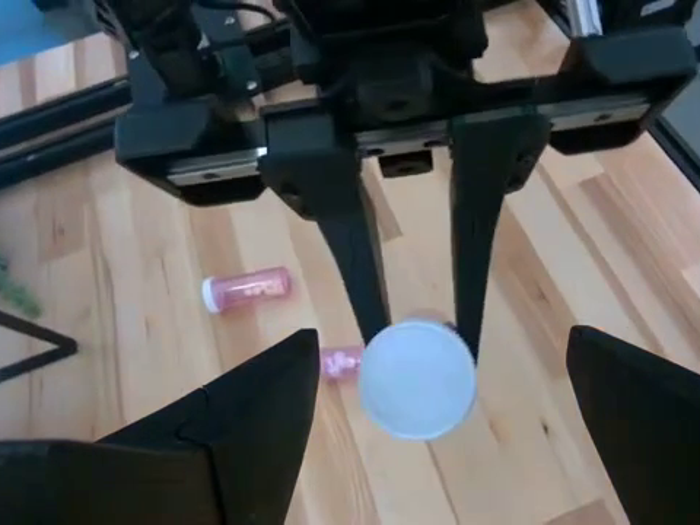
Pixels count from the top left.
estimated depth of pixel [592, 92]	14.7 centimeters
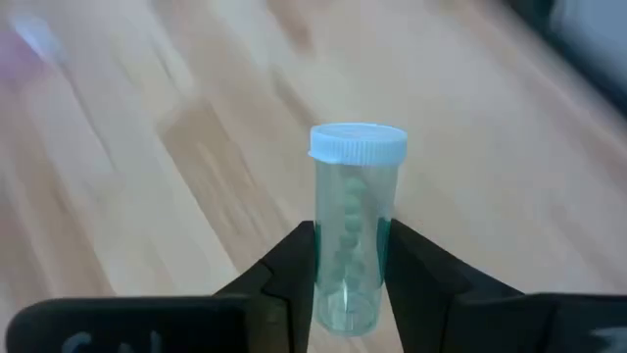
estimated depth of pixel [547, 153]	18.0 centimeters
